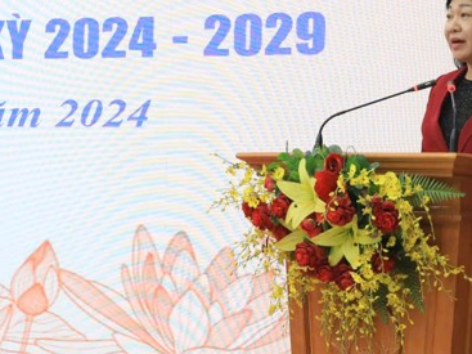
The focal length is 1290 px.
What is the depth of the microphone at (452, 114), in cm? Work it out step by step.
Edges: (453, 86), (453, 152)
True span across the view ≈ 17.9 cm
Apparent span = 152 − 86 = 66 px
Distance = focal length × true span / apparent span = 1290 × 17.9 / 66 = 349.9 cm
